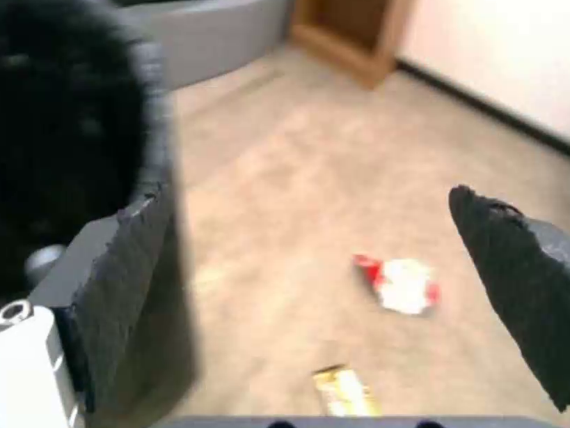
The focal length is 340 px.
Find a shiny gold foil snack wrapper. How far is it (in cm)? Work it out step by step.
Pixel: (346, 397)
Endpoints: (323, 405), (364, 386)
Size in the image = sqrt((364 - 323)^2 + (405 - 386)^2) = 45 px
Physical size: about 7.5 cm
Depth = focal length * physical size / size in the image = 340 * 7.5 / 45 = 56.7 cm
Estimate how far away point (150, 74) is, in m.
0.249
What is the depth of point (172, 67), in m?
0.985
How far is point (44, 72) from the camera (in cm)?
28.7
